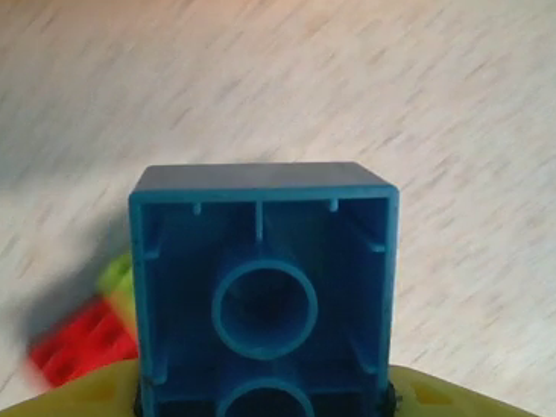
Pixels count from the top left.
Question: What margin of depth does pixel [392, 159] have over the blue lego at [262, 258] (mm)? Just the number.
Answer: 156

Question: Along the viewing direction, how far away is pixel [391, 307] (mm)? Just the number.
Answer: 78

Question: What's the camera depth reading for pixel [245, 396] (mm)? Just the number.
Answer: 87

